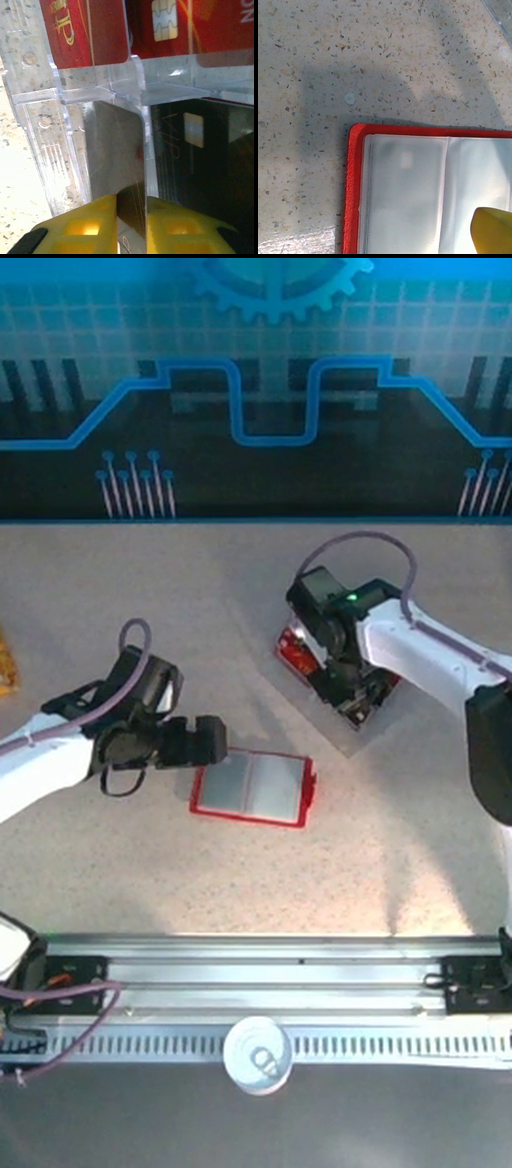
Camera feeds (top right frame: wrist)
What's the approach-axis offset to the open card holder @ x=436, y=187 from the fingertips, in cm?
6cm more.
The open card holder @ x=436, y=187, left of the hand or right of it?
My answer: right.
